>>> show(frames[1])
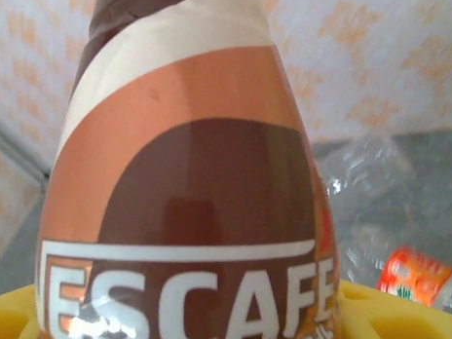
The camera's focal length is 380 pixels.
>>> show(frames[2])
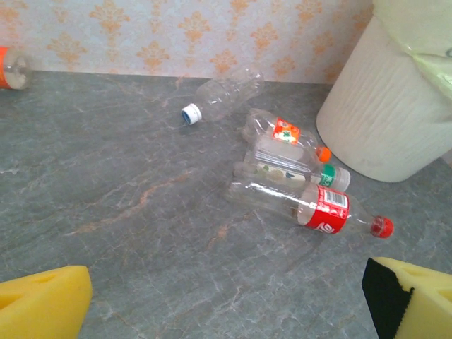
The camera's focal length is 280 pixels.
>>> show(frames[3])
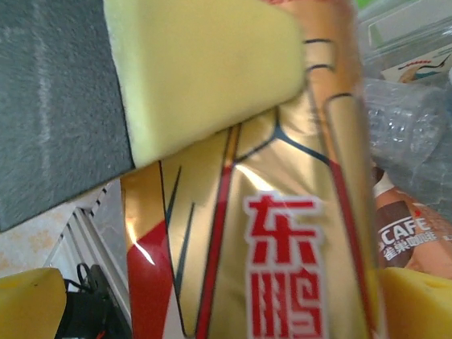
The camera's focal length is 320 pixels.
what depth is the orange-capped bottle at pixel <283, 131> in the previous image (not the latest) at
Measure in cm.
The orange-capped bottle at pixel <283, 131> in the previous image (not the latest) is at a depth of 44.5 centimetres.

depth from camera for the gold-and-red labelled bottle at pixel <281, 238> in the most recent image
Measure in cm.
Relative to the camera, the gold-and-red labelled bottle at pixel <281, 238> in the most recent image sits at a depth of 6.4 centimetres.

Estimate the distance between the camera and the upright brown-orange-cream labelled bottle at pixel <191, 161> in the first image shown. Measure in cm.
Relative to the camera, the upright brown-orange-cream labelled bottle at pixel <191, 161> in the first image shown sits at a depth of 5.8 centimetres.

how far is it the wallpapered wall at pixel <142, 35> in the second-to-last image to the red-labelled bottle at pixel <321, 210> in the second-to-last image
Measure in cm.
The red-labelled bottle at pixel <321, 210> in the second-to-last image lies at a distance from the wallpapered wall at pixel <142, 35> in the second-to-last image of about 41.2 centimetres.

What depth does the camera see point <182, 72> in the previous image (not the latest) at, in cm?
From where the picture was taken, point <182, 72> in the previous image (not the latest) is about 55.9 centimetres away.

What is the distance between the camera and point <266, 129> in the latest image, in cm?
The camera sees point <266, 129> in the latest image at a depth of 6.6 centimetres.

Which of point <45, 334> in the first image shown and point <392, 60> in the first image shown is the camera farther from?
Of point <45, 334> in the first image shown and point <392, 60> in the first image shown, the one with the larger depth is point <392, 60> in the first image shown.

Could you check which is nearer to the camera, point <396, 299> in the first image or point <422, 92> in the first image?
Comparing how far point <396, 299> in the first image and point <422, 92> in the first image are from the camera, the nearer is point <396, 299> in the first image.

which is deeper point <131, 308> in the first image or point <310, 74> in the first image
Comparing point <131, 308> in the first image with point <310, 74> in the first image, the object at greater depth is point <310, 74> in the first image.

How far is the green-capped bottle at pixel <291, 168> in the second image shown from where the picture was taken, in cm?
The camera sees the green-capped bottle at pixel <291, 168> in the second image shown at a depth of 40.0 centimetres.

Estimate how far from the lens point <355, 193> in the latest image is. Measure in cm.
Point <355, 193> in the latest image is at a depth of 6.3 centimetres.

